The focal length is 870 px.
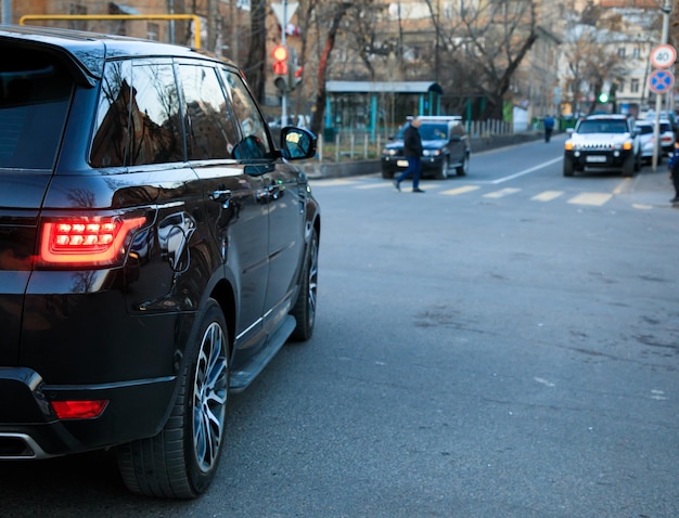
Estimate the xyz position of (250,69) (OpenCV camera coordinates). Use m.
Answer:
(-2.95, -6.24, 28.55)

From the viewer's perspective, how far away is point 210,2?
79.0ft

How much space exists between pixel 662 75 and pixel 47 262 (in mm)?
24115

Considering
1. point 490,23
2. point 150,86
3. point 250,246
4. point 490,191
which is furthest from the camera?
point 490,23

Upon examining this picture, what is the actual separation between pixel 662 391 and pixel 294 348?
2.55m

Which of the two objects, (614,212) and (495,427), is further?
(614,212)

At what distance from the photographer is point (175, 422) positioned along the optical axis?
3.38m

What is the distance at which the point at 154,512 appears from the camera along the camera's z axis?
11.6 ft

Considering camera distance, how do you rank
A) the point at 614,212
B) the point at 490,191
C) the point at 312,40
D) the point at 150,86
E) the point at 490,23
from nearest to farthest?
the point at 150,86 → the point at 614,212 → the point at 490,191 → the point at 312,40 → the point at 490,23

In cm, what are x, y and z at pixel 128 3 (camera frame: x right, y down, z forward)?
(-842, -1020, 3456)

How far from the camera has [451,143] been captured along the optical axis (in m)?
26.7

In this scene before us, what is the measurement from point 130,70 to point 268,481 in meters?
1.88

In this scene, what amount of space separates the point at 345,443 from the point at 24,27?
2.47 meters

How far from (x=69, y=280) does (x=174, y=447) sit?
859mm

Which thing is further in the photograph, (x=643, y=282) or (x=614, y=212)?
(x=614, y=212)

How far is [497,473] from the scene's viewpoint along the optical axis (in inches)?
161

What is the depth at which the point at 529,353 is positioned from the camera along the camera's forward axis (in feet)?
20.9

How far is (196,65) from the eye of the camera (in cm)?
431

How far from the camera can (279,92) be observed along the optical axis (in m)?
22.7

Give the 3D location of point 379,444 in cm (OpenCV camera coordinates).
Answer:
(20, 95, 441)

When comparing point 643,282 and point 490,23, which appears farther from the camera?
point 490,23

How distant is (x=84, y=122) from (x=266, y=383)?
2.77 meters

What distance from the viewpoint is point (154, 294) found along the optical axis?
316 cm
